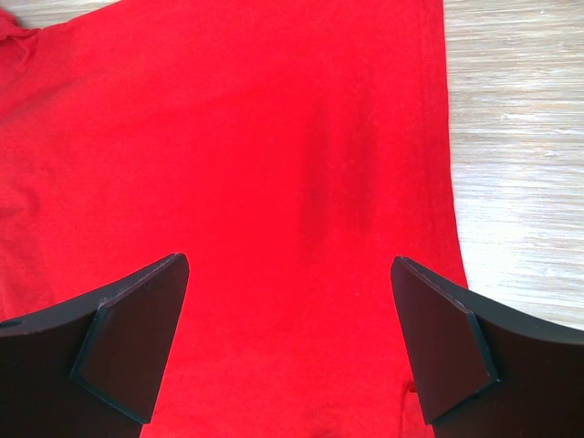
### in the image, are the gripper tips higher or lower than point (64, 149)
lower

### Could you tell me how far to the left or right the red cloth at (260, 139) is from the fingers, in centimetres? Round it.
left: 3 cm

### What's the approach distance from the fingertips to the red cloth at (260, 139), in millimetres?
177 mm

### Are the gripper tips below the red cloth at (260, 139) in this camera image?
yes

